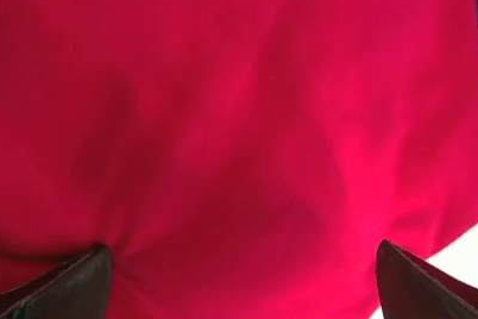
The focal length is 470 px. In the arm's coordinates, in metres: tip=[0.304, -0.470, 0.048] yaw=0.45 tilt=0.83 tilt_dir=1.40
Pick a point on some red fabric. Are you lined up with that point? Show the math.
Red fabric: at (237, 97)
Where the gripper would land if lowered straight down: (223, 245)
Gap right in the picture: about 0.002 m
Gap up in the picture: about 0.049 m
Picture right, in the arm's axes = (cos(yaw), sin(yaw)) = (cos(0.45), sin(0.45)) = (0.900, 0.435)
Picture up, in the arm's axes = (-sin(yaw), cos(yaw)) = (-0.435, 0.900)
Move = gap right * picture right + gap up * picture up = 0.002 * (0.900, 0.435) + 0.049 * (-0.435, 0.900) = (-0.020, 0.045) m
Target = tip + move = (0.304, -0.470) + (-0.020, 0.045) = (0.284, -0.425) m
Distance to move = sqrt((-0.020)^2 + 0.045^2) = 0.049 m
Lined up (within 0.02 m)? 0.049 >= 0.02, so no
